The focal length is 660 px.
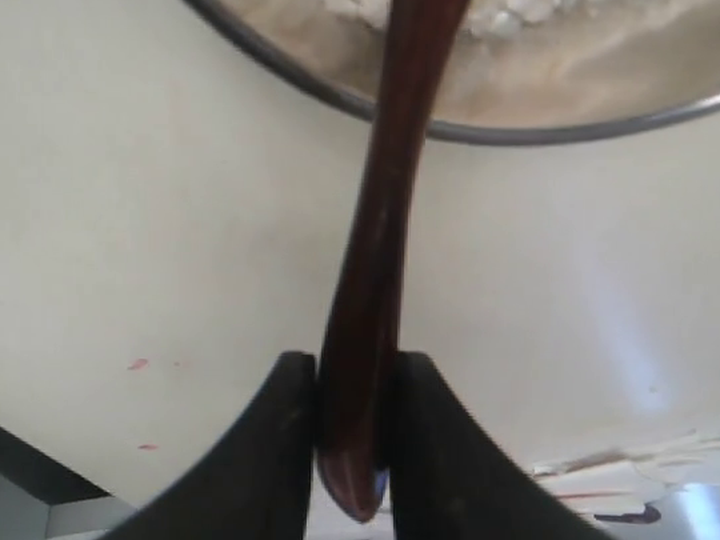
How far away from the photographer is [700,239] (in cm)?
28.7

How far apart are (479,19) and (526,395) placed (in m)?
0.330

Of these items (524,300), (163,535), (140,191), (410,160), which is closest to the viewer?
(163,535)

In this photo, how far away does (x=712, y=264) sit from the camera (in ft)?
1.009

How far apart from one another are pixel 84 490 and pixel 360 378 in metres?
0.467

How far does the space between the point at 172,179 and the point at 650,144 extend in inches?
6.39

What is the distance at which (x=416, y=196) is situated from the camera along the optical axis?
0.233 meters

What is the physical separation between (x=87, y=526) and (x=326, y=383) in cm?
48.8

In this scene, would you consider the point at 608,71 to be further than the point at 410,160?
Yes

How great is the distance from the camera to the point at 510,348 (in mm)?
353

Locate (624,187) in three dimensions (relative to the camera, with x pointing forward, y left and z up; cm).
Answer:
(24.7, -9.9, 3.1)

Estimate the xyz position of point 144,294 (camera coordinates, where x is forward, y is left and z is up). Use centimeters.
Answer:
(25.8, 8.4, -0.9)

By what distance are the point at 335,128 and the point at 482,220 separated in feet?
0.262

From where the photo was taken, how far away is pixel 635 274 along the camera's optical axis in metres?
0.304

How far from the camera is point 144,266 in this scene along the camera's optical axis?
0.243m

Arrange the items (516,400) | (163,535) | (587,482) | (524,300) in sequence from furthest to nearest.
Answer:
1. (587,482)
2. (516,400)
3. (524,300)
4. (163,535)

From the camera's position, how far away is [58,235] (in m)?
0.221

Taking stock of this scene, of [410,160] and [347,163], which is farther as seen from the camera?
[347,163]

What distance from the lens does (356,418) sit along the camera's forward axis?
0.110 meters

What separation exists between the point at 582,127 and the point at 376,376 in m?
0.055

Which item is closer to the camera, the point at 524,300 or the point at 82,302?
the point at 82,302

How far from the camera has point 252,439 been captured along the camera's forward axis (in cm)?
8.7

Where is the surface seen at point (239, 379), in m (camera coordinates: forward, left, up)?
(0.335, 0.061, -0.055)
